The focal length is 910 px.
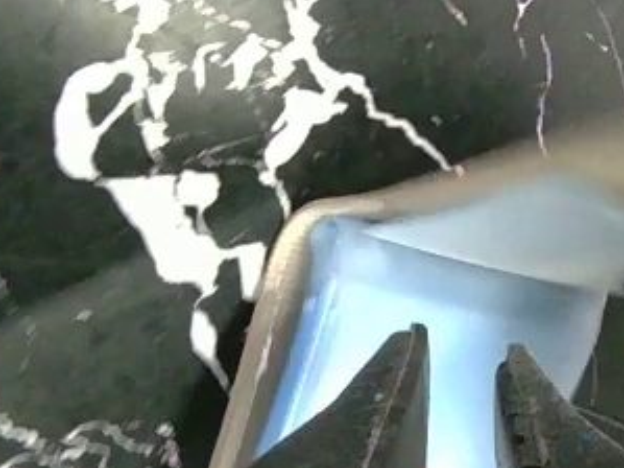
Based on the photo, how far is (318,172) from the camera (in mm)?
186

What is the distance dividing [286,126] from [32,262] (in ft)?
0.17

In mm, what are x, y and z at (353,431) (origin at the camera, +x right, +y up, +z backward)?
(5, -22, -99)

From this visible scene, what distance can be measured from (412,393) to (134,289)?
0.08 m

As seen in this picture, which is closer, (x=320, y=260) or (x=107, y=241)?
(x=107, y=241)

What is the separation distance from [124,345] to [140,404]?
0.01 metres

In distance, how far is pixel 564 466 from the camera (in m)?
0.09

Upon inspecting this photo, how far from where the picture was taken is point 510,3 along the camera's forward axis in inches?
7.46

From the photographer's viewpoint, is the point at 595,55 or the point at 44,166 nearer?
the point at 44,166

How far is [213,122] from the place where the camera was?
17.0 centimetres

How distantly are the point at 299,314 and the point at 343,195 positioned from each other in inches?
1.06

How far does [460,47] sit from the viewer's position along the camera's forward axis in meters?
0.19

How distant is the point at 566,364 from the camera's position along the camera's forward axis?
24.4 cm

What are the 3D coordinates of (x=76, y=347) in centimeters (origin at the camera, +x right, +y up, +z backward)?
(-4.3, -2.1, -17.8)

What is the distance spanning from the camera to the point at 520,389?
0.11 m

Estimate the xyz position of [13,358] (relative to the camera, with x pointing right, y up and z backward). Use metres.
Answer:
(-0.052, -0.022, -0.173)

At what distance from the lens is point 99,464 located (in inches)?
7.55

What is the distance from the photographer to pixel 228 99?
0.556 ft

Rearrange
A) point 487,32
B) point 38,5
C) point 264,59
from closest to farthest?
point 38,5 → point 264,59 → point 487,32

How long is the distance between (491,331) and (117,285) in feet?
0.31

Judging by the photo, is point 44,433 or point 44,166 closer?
point 44,166

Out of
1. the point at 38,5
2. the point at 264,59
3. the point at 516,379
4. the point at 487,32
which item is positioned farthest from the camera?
the point at 487,32
